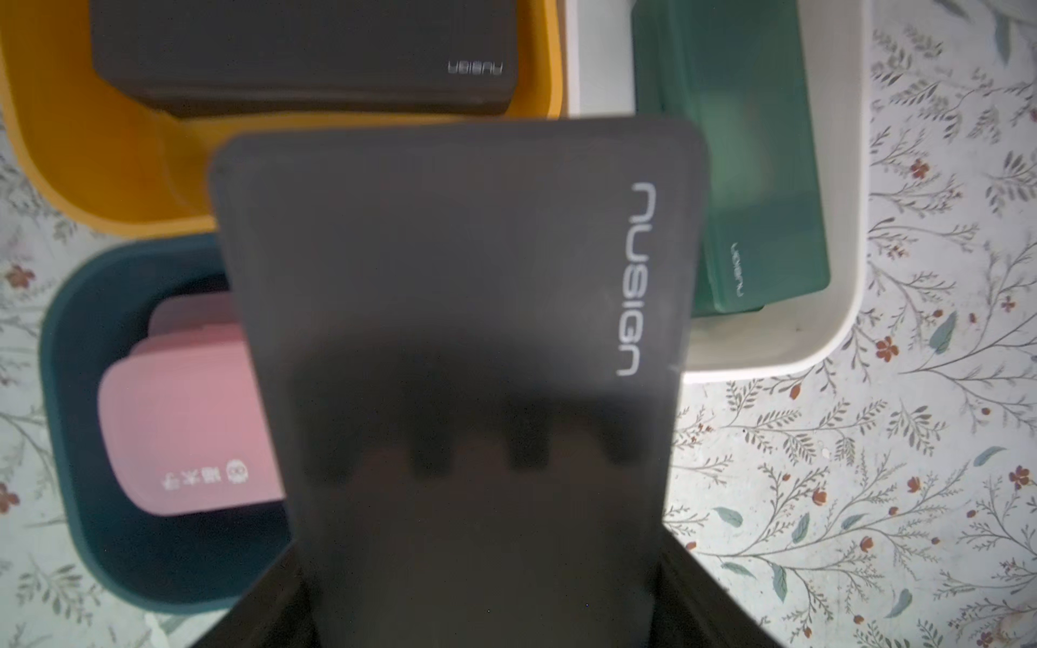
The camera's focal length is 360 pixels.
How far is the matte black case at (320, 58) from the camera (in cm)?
15.8
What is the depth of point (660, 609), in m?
0.07
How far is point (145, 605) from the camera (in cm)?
16.5
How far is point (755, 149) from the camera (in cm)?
19.5
